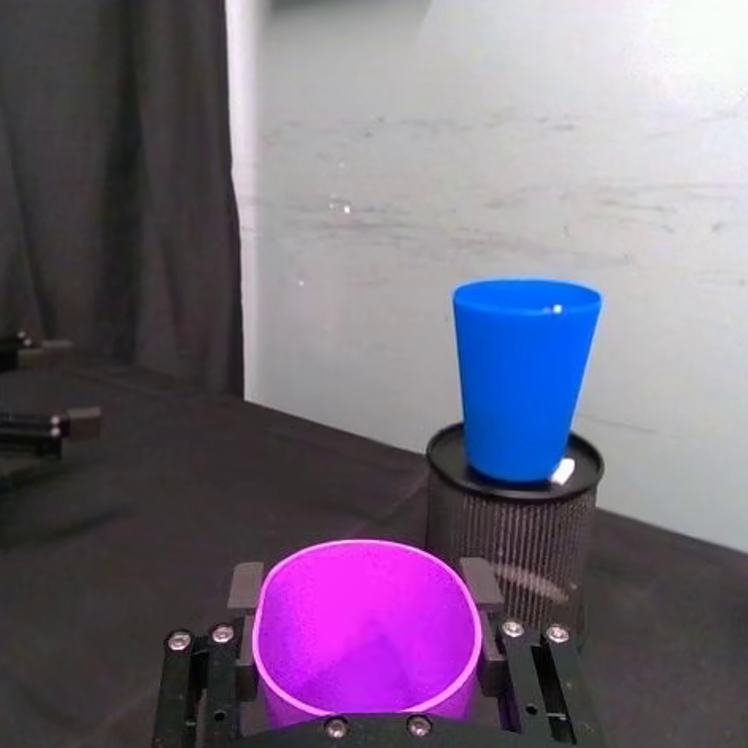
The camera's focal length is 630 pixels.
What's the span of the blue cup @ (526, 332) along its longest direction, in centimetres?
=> Around 9.5 centimetres, longest side.
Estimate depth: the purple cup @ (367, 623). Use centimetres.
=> Around 16.9 centimetres.
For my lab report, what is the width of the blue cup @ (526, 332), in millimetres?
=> The blue cup @ (526, 332): about 50 millimetres.
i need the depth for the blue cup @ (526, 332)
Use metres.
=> Roughly 0.247 metres from the viewpoint.
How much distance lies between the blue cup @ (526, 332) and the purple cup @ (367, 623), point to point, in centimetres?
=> Best guess: 13.5 centimetres.
